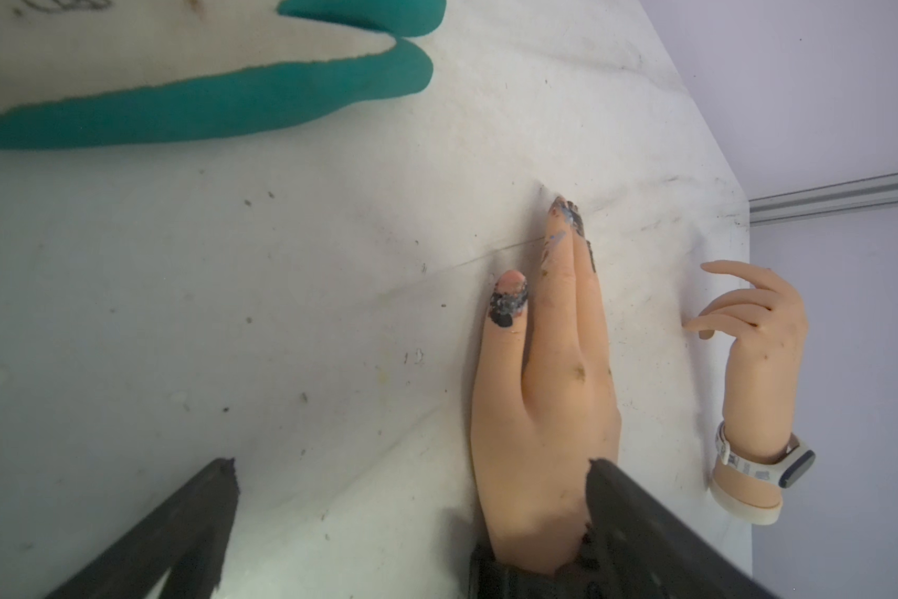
To get the teal glove near <63, 57> sliding away from the watch near <781, 473>, which side of it do I hit, left or right, camera view? right
If you set aside whichever of the watch near <781, 473> and the teal glove near <63, 57> is farther from the camera, is the watch near <781, 473> what remains? no
For someone standing across from the camera and looking straight back at it, is the watch near <781, 473> to the left or right of the teal glove near <63, 57>? left
If you convert top-origin pixel y to y-up coordinates using y' = height - y, which has the smaller y', the teal glove near <63, 57> or the watch near <781, 473>? the watch
If the camera fired its flash, would the teal glove near <63, 57> catch more of that light than the watch near <781, 473>? yes
